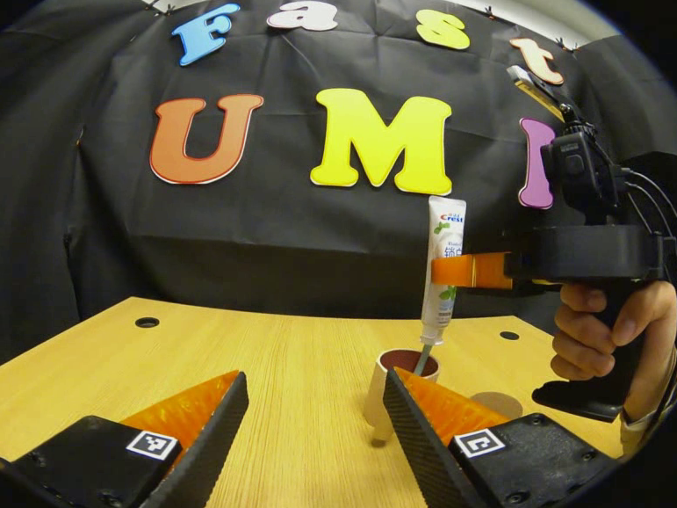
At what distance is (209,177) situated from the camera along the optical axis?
57.6 cm

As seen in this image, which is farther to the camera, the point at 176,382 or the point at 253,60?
the point at 253,60

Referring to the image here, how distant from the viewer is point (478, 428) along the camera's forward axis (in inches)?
3.12

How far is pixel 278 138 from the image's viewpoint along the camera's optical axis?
59.0 centimetres

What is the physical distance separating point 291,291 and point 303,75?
615 mm

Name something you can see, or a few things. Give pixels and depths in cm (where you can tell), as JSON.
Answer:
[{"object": "thin stick", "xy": [423, 357], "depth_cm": 26.0}, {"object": "white cup", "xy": [377, 393]}, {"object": "round tan coaster", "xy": [500, 402], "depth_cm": 28.9}, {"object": "wooden desktop", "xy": [285, 354], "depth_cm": 42.7}]

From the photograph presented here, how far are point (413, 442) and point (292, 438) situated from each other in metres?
0.213

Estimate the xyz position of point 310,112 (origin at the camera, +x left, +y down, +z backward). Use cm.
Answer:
(6.0, -38.4, -58.9)

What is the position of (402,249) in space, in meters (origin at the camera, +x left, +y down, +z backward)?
(-0.148, -0.013, -0.635)

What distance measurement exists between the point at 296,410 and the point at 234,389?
222 millimetres

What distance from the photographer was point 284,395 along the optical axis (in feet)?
1.028

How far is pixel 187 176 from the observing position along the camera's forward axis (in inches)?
22.26

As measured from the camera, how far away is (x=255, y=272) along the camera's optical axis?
2.008 ft

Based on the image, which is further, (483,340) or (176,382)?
(483,340)

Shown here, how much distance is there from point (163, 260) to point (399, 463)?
0.651m

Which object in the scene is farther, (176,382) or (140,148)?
(140,148)

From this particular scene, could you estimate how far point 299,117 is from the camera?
1.936ft

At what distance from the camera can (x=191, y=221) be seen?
57.5cm
